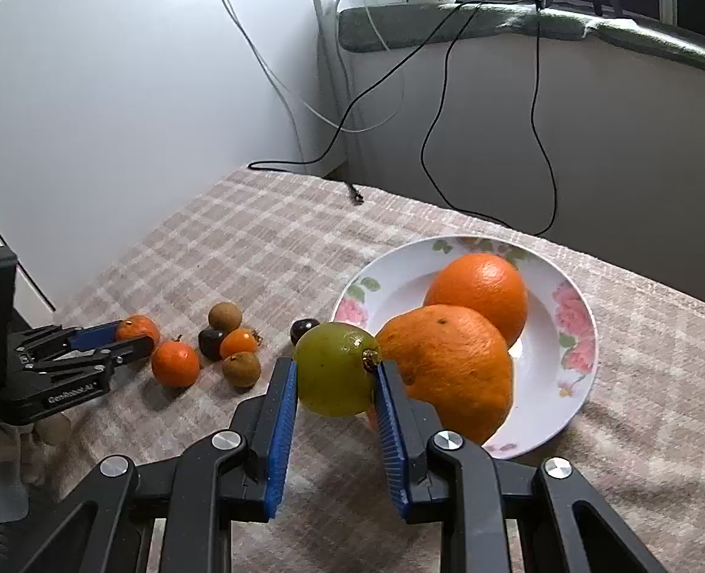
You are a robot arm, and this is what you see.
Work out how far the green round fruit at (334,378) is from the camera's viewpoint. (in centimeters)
about 11.6 cm

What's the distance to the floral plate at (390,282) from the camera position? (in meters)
about 0.277 m

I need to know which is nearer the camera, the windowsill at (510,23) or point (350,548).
point (350,548)

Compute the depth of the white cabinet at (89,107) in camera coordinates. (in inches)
about 13.0 in

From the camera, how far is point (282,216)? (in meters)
about 0.407 m

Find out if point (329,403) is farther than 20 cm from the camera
nope

